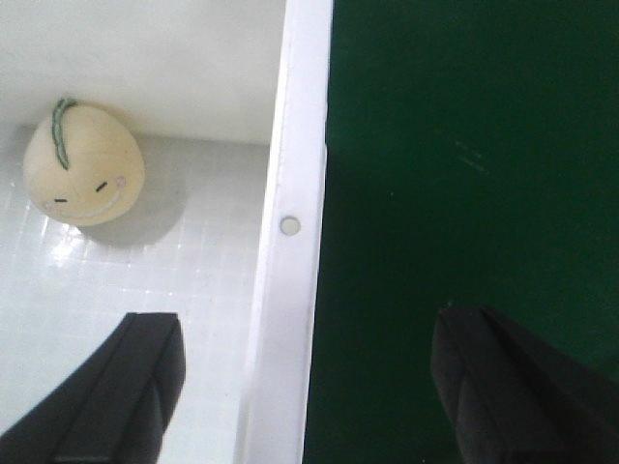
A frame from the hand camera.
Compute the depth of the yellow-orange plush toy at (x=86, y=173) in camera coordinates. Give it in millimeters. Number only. 300
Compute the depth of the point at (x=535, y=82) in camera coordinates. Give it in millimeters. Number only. 393
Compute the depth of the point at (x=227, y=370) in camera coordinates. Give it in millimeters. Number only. 331
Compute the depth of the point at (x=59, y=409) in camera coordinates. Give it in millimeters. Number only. 76
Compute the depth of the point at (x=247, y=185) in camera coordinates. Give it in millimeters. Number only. 362
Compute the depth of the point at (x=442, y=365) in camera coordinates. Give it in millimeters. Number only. 109
